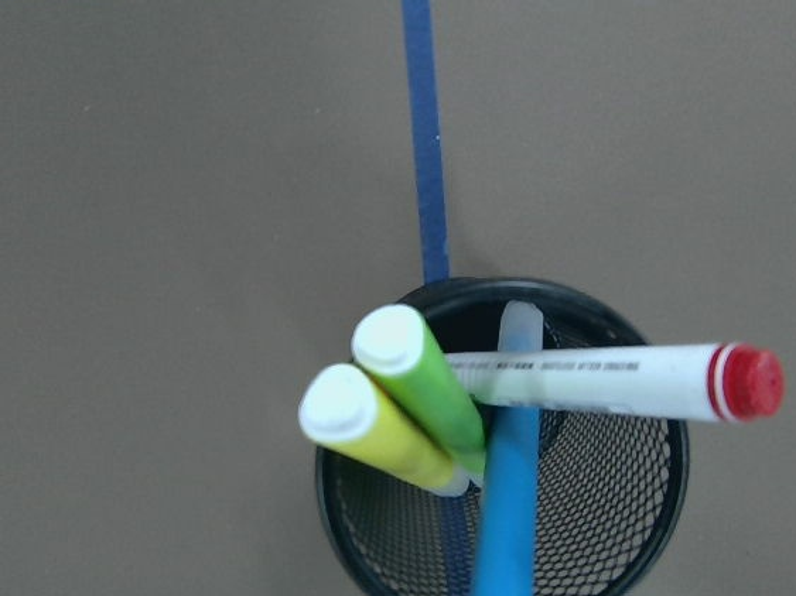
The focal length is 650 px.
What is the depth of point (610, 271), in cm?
25.0
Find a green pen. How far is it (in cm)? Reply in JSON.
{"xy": [393, 342], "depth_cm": 13.1}
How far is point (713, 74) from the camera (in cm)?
24.5
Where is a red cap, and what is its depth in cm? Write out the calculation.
Position in the image: (752, 373)
Opposite edges: (753, 348), (753, 417)
Size in pixels = 417 − 348 = 69 px
Physical size ≈ 1.3 cm
Depth = focal length × physical size / size in pixels = 650 × 1.3 / 69 = 12.2 cm
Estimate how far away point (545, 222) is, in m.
0.25
